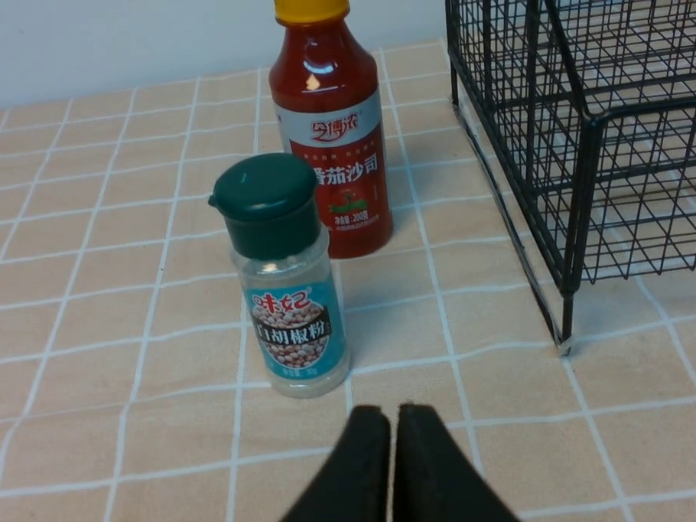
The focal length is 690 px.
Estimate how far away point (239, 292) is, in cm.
35.3
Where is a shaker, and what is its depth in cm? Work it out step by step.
Location: (287, 282)
Edge pixels: (242, 291), (329, 260)
Apparent size = sqrt((329 - 242)^2 + (291 - 260)^2) = 92 px
True size: about 3.5 cm
Distance = focal length * true size / apparent size = 690 * 3.5 / 92 = 26.2 cm
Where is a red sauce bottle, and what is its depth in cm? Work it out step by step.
Location: (333, 145)
Edge pixels: (280, 132), (381, 122)
Apparent size = sqrt((381 - 280)^2 + (132 - 122)^2) = 101 px
True size: about 4.8 cm
Distance = focal length * true size / apparent size = 690 * 4.8 / 101 = 32.8 cm
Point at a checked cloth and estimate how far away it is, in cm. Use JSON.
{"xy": [38, 305], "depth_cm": 36.1}
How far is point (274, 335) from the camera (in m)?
0.273
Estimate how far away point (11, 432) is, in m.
0.299
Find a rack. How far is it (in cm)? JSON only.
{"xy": [580, 222], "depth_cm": 24.4}
